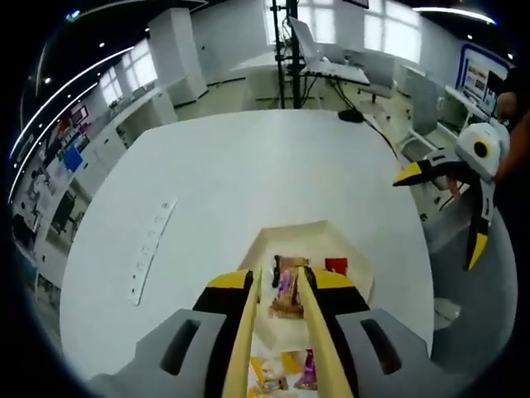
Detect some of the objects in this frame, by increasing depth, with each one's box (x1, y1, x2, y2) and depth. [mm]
1. beige hexagonal tray: [239, 221, 373, 352], 288 mm
2. white power strip: [128, 199, 178, 306], 306 mm
3. gray office chair: [359, 52, 396, 103], 1736 mm

